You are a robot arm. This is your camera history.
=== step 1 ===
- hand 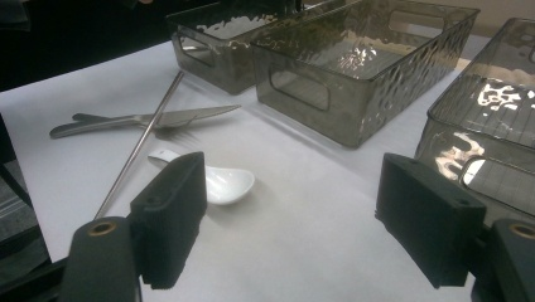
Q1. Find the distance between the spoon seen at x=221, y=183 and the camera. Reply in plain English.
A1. In this image, the depth of the spoon seen at x=221, y=183 is roughly 9.4 inches.

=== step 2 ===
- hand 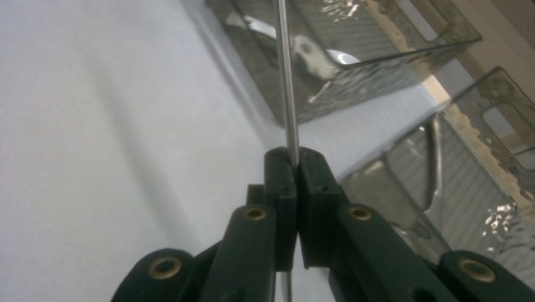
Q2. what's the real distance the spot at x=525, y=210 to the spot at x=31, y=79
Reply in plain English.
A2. The distance of the spot at x=525, y=210 from the spot at x=31, y=79 is about 18.4 inches.

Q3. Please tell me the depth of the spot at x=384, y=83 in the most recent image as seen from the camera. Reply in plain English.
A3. In camera coordinates, the spot at x=384, y=83 in the most recent image has a depth of 10.0 inches.

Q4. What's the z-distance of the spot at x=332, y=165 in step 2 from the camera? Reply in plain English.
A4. The distance between the lens and the spot at x=332, y=165 in step 2 is 9.1 inches.

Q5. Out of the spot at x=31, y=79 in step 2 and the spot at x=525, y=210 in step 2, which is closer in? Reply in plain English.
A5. Measured from the camera, the closer of the spot at x=31, y=79 in step 2 and the spot at x=525, y=210 in step 2 is the spot at x=31, y=79 in step 2.

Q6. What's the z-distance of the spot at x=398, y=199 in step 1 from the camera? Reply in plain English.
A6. Along the camera's viewing axis, the spot at x=398, y=199 in step 1 is 3.5 inches out.

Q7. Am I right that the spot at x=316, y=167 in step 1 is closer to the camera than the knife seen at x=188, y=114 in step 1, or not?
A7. yes

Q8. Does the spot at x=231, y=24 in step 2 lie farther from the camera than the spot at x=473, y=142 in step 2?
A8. no

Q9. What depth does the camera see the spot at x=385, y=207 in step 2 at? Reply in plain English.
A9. From where the picture was taken, the spot at x=385, y=207 in step 2 is about 5.9 inches away.

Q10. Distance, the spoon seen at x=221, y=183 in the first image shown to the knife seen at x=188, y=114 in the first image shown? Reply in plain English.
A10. A straight line from the spoon seen at x=221, y=183 in the first image shown to the knife seen at x=188, y=114 in the first image shown would be 4.5 inches long.

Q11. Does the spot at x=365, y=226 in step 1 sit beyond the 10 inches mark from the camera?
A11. no

